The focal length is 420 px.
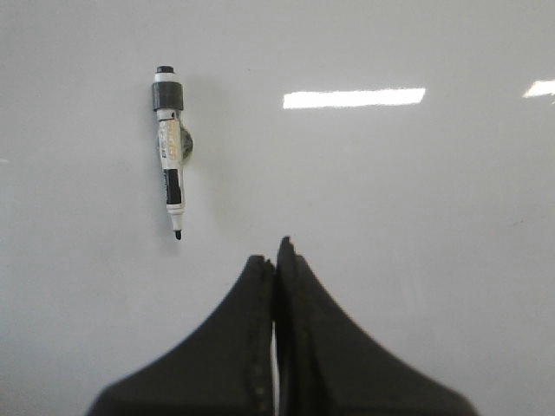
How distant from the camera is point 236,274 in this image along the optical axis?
0.381 meters

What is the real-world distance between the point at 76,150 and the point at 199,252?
135 millimetres

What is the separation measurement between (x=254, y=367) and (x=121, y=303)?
350 mm

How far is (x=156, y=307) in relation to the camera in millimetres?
383

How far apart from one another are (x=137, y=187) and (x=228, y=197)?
7.8 cm

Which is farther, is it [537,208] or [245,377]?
[537,208]

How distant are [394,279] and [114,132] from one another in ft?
0.909

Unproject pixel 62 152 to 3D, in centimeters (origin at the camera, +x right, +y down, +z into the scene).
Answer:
(-18.2, -3.1, 36.1)

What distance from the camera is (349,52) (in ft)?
1.175

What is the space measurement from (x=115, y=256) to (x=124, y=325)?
2.54 inches

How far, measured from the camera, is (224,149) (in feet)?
1.201

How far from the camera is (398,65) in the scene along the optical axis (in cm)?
36.1

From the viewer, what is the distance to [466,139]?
371 mm

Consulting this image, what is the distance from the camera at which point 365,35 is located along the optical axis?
35.7 centimetres

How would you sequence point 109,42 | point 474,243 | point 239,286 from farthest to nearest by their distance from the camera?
point 474,243
point 109,42
point 239,286

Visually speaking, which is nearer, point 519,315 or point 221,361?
point 221,361

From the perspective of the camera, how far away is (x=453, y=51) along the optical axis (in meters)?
0.360

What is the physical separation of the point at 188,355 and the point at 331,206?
0.313 metres

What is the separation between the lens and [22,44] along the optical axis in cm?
34.8

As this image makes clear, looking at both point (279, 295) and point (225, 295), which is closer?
point (279, 295)

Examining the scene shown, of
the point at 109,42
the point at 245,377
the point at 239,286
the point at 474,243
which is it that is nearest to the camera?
the point at 245,377

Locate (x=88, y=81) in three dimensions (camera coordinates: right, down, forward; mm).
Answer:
(-156, -89, 354)

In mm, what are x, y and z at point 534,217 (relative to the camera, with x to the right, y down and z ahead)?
(228, 25, 381)
